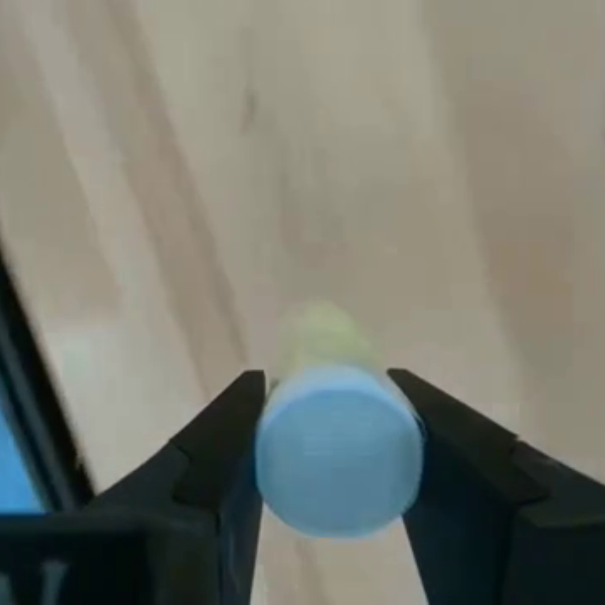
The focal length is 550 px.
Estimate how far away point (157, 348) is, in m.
0.227
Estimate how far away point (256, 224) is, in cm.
20.5
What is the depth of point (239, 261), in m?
0.210
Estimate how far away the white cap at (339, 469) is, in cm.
8.0
